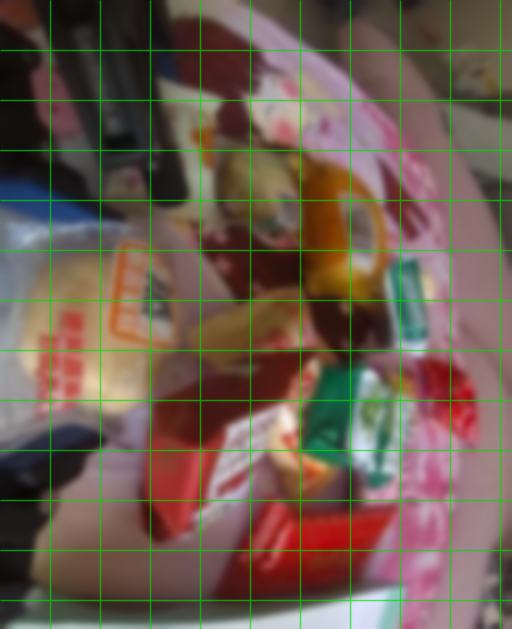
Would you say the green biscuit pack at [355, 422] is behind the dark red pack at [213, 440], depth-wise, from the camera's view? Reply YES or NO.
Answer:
YES
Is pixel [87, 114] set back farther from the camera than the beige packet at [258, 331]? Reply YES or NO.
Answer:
NO
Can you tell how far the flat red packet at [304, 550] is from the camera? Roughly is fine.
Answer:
14 centimetres from the camera.
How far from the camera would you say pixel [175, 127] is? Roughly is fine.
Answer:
Around 16 centimetres.
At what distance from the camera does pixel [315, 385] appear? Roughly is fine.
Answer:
I'd say 15 centimetres.
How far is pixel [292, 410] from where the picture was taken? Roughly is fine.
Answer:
Close to 15 centimetres.
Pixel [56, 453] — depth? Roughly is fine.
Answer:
7 centimetres from the camera.
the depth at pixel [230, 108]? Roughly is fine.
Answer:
I'd estimate 23 centimetres.
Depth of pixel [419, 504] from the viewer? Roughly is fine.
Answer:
It's roughly 24 centimetres from the lens.
